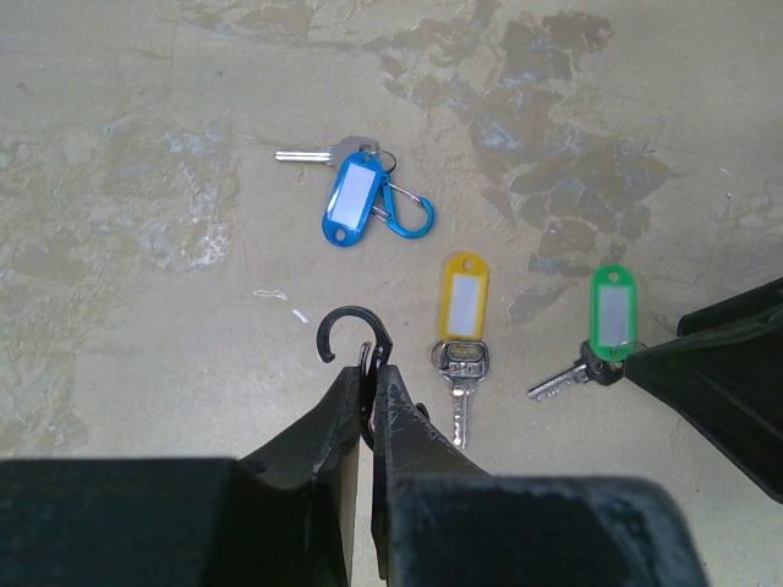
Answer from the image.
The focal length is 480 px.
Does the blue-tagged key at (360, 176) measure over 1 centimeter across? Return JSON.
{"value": true}
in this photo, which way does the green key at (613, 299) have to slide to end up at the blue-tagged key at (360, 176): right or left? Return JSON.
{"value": "left"}
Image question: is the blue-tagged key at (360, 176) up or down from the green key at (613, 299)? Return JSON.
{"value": "up"}
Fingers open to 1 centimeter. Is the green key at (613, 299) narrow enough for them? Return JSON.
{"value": false}
